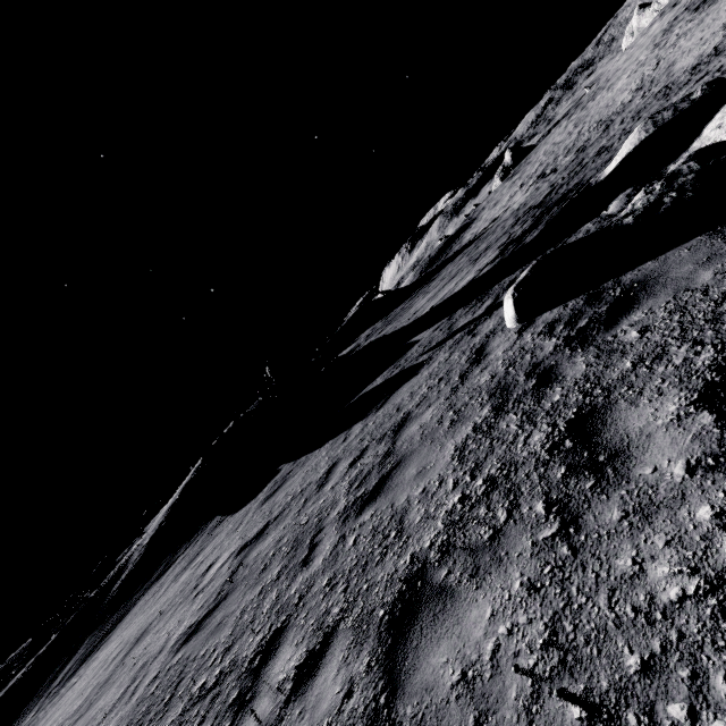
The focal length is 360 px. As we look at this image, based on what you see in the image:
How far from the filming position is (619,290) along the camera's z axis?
5020 mm

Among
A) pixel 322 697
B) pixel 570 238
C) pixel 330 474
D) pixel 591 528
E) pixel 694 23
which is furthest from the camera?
pixel 694 23

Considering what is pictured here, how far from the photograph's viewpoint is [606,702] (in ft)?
5.55

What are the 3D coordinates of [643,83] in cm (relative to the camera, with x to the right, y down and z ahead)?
(2436, -2426, 3150)

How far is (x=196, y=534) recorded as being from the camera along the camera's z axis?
1408 centimetres

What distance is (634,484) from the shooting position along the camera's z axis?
2480 mm

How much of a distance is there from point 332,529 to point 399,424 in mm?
2423

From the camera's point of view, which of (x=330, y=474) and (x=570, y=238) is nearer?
(x=330, y=474)

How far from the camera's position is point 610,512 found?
2443mm

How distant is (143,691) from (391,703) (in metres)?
5.78

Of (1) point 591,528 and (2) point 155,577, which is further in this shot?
(2) point 155,577

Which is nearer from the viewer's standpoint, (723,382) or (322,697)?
(723,382)

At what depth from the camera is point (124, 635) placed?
10430 millimetres

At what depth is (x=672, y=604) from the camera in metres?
1.81

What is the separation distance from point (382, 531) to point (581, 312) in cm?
419

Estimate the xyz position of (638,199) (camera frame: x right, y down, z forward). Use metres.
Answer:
(5.00, -2.98, 6.60)

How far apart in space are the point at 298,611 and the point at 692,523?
4.03 m

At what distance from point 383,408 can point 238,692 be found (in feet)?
19.6

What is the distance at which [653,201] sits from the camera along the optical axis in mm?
5941

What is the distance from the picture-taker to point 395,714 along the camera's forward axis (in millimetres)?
2404

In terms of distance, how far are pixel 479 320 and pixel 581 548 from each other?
24.8ft

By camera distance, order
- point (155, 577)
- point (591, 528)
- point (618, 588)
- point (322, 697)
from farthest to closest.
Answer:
point (155, 577), point (322, 697), point (591, 528), point (618, 588)

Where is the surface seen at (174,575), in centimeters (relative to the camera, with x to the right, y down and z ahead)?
(-604, 680, 1161)
